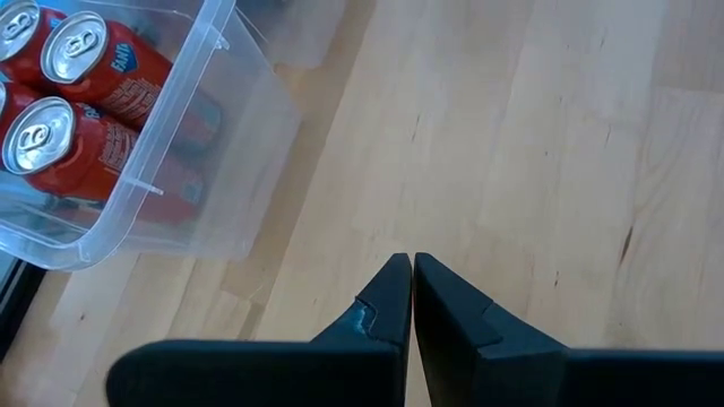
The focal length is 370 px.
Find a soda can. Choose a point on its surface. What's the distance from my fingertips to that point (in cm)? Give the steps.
Where the fingertips would meet: pixel (399, 271), depth ≈ 11.0 cm
Soda can: pixel (69, 145), depth ≈ 22.7 cm
Forward = object depth - fingertip depth = 22.7 - 11.0 = 11.7 cm
Right of the fingertips ≈ -19.5 cm
Down from the fingertips ≈ -5.8 cm
Straight-line distance = sqrt(forward^2 + right^2 + down^2) = sqrt(11.7^2 + (-19.5)^2 + (-5.8)^2) = 23.5 cm
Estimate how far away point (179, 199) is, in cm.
22.8
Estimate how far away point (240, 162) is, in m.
0.281
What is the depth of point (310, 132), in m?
0.325
